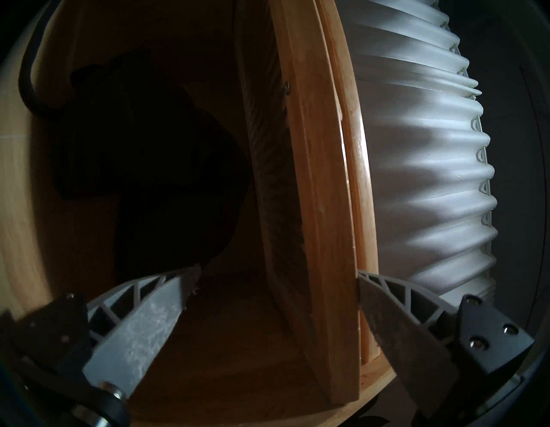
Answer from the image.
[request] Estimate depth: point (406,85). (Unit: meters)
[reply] 1.074 meters or so.
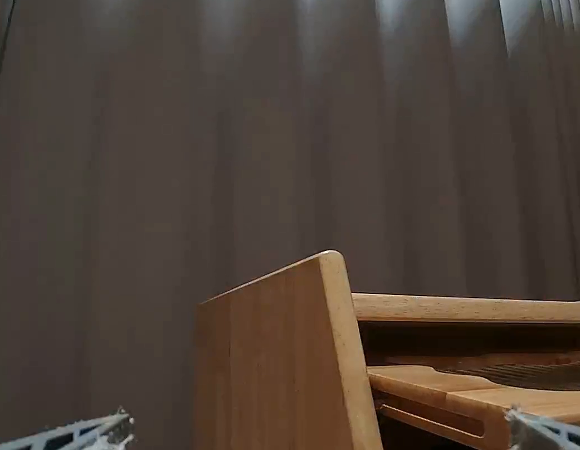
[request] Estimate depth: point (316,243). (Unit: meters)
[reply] 1.212 meters or so.
